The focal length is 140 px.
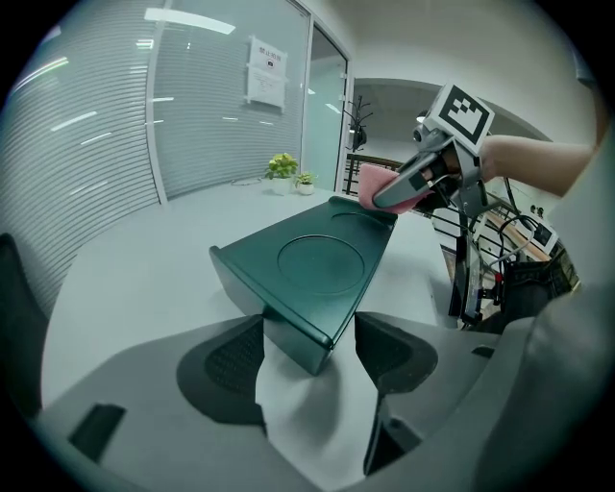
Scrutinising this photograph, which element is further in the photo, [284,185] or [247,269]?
[284,185]

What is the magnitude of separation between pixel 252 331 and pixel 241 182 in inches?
34.34

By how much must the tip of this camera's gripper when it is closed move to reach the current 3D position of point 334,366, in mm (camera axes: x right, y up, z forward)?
(19, -60, 0)

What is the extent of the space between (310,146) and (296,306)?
1.589 m

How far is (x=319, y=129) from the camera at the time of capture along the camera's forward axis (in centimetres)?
128.9

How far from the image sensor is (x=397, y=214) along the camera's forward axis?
0.214m

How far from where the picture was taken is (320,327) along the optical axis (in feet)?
0.258

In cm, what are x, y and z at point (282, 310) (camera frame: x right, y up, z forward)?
(-1.4, -4.0, 8.2)

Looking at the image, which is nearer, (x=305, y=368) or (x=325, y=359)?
(x=325, y=359)

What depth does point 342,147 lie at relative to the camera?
169.4 cm

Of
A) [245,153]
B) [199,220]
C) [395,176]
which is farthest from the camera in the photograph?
[245,153]

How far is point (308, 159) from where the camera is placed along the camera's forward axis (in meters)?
1.357

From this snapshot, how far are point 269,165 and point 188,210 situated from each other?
324 millimetres

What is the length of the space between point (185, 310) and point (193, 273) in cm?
7.0

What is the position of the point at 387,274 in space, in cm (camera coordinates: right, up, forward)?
(13.5, -4.8, 21.8)

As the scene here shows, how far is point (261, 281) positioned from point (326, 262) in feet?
0.193

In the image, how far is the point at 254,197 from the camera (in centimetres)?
50.9

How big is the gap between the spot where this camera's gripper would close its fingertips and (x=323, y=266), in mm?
39

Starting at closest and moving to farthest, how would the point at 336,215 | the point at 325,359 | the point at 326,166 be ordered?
the point at 325,359
the point at 336,215
the point at 326,166

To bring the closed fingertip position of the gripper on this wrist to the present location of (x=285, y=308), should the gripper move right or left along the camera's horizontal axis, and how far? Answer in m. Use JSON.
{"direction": "left", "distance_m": 0.020}

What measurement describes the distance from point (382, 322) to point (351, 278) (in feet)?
0.164

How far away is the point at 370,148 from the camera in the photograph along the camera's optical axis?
10.960ft

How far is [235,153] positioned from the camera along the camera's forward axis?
0.710 meters

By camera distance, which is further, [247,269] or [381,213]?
[381,213]

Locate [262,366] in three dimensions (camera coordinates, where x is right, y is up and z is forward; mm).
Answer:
(-39, -111, 106)

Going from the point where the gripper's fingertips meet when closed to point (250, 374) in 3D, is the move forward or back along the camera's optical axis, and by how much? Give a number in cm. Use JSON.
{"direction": "back", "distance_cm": 5.1}

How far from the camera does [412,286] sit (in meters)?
0.196
